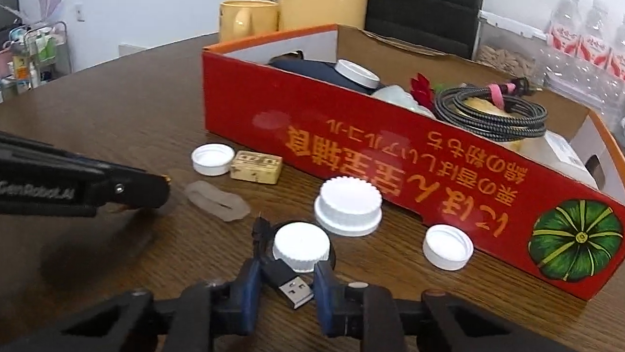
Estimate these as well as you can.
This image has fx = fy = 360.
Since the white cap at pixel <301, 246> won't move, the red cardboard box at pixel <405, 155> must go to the left in the image to meet it.
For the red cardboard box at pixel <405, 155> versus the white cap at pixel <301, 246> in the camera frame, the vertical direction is up.
